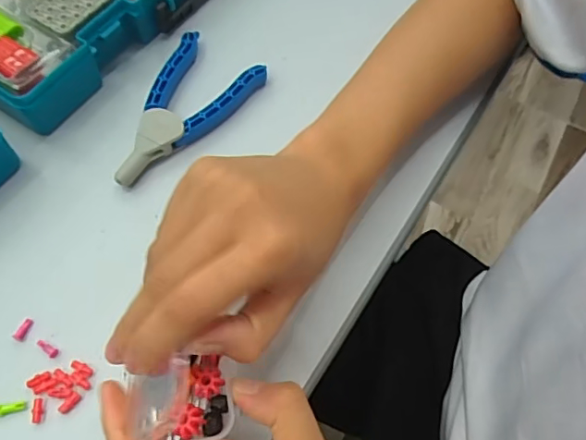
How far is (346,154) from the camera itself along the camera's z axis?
27.8 cm

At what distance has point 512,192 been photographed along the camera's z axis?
110.7 centimetres

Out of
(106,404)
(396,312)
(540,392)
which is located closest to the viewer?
(106,404)

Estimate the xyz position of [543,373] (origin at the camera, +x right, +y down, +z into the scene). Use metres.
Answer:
(0.145, 0.089, 0.299)

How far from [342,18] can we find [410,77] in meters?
0.23

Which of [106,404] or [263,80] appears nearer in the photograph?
[106,404]

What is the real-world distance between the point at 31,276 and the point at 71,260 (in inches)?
0.96

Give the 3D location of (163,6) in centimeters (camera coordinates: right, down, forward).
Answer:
(-9.5, -15.6, 37.6)

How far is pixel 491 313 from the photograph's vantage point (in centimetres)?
36.9

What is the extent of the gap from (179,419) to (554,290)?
228mm

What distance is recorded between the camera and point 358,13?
523 millimetres

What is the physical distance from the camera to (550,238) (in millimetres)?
322

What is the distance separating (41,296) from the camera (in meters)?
0.31

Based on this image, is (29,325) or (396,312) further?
(396,312)

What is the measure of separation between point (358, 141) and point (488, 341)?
18.3cm

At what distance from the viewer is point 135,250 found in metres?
0.33

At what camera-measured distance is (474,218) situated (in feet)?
3.50

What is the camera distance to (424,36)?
1.104ft

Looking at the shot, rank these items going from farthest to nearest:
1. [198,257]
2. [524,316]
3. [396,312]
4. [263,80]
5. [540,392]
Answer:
1. [396,312]
2. [263,80]
3. [524,316]
4. [540,392]
5. [198,257]

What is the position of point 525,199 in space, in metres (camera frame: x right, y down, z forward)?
(0.498, -0.045, 1.102)

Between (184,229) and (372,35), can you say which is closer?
(184,229)

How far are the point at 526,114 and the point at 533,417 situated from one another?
104.6 cm

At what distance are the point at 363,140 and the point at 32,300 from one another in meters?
0.22
